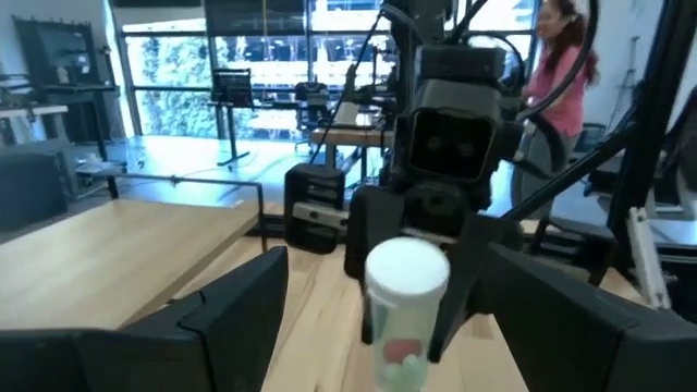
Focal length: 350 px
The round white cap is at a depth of 112 mm.
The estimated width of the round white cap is 26 mm.
